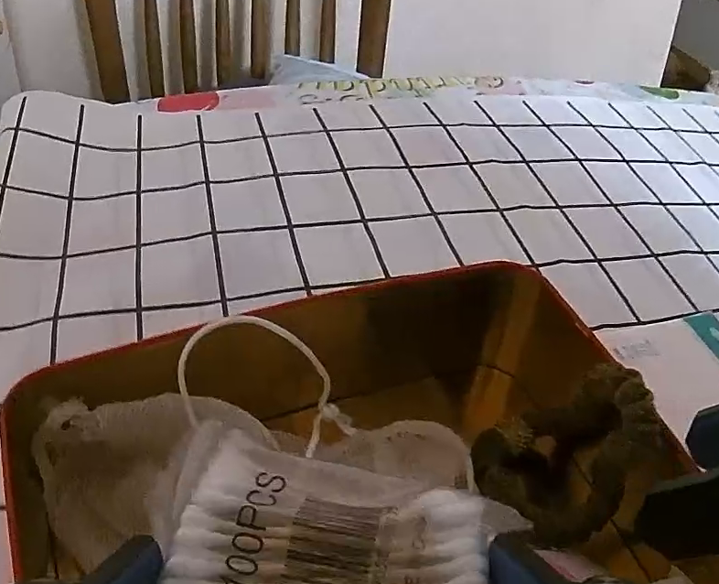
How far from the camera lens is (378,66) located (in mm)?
1007

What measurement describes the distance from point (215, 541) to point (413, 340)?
12.4 centimetres

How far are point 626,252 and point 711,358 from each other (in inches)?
4.01

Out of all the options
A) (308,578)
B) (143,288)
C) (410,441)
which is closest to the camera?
(308,578)

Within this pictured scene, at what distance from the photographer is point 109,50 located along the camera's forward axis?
37.83 inches

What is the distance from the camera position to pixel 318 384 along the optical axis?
0.770 ft

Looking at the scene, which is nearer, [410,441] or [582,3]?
[410,441]

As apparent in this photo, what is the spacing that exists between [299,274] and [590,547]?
0.605ft

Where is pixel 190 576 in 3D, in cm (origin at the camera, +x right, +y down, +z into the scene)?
(-3.5, 5.9, 13.2)

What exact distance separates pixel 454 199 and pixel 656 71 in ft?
4.11

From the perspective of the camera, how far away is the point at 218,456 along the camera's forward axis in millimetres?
160

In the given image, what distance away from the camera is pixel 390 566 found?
5.40 inches

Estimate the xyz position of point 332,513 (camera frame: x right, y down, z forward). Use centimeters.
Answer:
(-0.6, 4.9, 14.6)

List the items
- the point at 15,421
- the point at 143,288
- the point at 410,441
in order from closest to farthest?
the point at 15,421
the point at 410,441
the point at 143,288

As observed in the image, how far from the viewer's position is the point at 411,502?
151mm

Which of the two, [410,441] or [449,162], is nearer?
[410,441]

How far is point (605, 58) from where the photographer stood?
1.32 meters

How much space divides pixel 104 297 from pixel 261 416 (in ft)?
0.38

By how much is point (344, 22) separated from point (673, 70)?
2238 millimetres

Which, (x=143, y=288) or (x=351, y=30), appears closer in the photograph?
(x=143, y=288)

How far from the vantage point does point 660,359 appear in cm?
26.7

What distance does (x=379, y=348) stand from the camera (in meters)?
0.24

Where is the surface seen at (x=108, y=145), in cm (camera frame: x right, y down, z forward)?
(-15.2, -9.3, 39.6)
